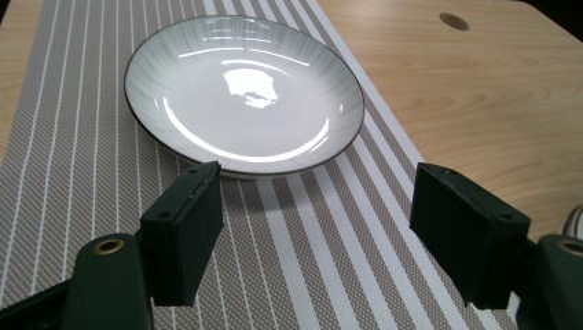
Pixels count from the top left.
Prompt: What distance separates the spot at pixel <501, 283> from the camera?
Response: Roughly 68 millimetres.

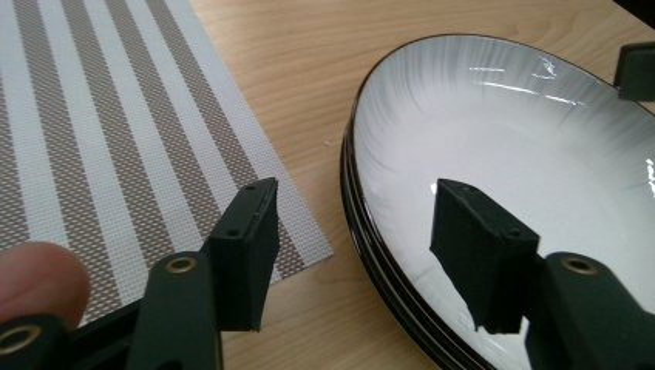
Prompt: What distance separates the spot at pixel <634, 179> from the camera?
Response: Roughly 186 millimetres.

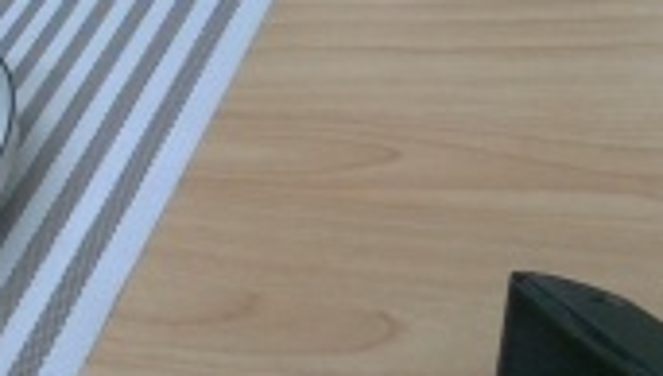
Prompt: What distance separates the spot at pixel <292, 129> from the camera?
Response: Roughly 296 millimetres.

